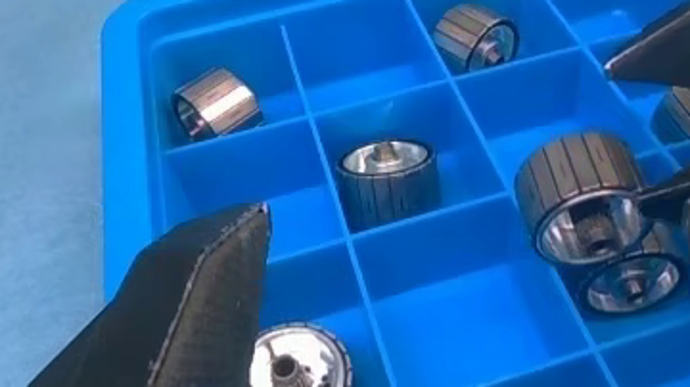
What's the minimum gripper opening that fits around the ribbed silver-grey metal roller at [577, 184]? Measure in centimeters. Roughly is fine.
Answer:
About 3 centimetres.
How far from the camera would you say the ribbed silver-grey metal roller at [577, 184] is? Measure in centimeters. Roughly is fine.
Answer:
About 20 centimetres.
